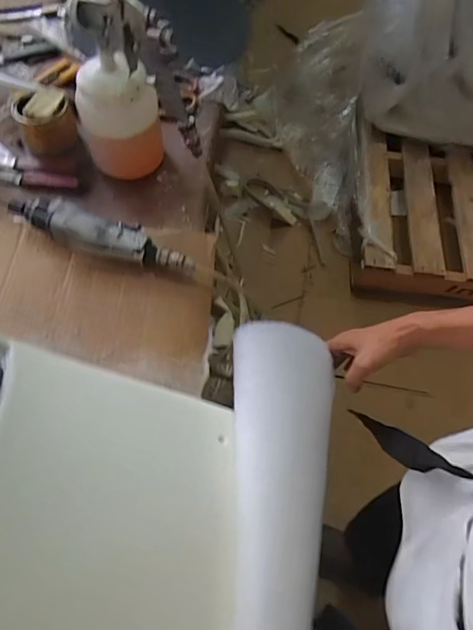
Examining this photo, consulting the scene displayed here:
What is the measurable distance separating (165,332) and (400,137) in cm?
136.0

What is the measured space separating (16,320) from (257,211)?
114.7 centimetres

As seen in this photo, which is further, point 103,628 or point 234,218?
point 234,218

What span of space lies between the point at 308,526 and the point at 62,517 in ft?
0.867

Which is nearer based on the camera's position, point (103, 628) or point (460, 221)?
point (103, 628)

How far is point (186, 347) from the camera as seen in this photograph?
584 millimetres

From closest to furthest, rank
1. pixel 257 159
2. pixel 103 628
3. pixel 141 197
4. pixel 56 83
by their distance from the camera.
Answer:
1. pixel 103 628
2. pixel 141 197
3. pixel 56 83
4. pixel 257 159

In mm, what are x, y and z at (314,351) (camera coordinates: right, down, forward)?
(97, 45, 582)

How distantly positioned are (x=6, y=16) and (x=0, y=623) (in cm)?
99.5

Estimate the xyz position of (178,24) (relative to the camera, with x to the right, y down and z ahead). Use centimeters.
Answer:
(-13.2, -66.0, 107.3)

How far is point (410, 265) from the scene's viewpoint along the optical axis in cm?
139.2

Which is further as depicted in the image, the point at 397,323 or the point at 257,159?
the point at 257,159

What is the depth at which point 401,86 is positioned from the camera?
58.34 inches

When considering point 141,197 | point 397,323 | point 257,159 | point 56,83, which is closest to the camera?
point 397,323

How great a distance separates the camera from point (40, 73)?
0.836 meters

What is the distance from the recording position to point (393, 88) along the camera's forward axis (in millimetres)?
1491

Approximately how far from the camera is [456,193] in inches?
63.05

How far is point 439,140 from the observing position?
62.91 inches

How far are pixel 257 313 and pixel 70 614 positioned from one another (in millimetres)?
1075

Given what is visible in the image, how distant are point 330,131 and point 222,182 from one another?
1.356 feet

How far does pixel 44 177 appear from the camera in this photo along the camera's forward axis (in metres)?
0.711

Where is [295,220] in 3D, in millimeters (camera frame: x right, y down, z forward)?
(203, -323, 1618)

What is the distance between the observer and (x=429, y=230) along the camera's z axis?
56.68 inches
